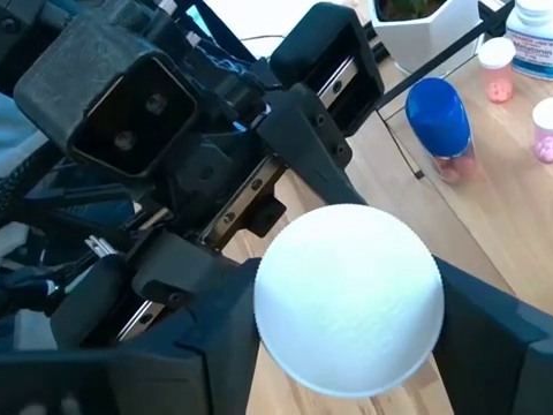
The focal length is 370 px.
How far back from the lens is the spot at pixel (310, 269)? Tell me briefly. About 89mm.
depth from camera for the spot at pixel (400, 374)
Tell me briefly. Roughly 82mm from the viewpoint.
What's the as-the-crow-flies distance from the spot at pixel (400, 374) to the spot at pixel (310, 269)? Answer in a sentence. I get 31mm.
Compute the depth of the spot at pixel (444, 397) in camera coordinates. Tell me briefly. Close to 402mm.
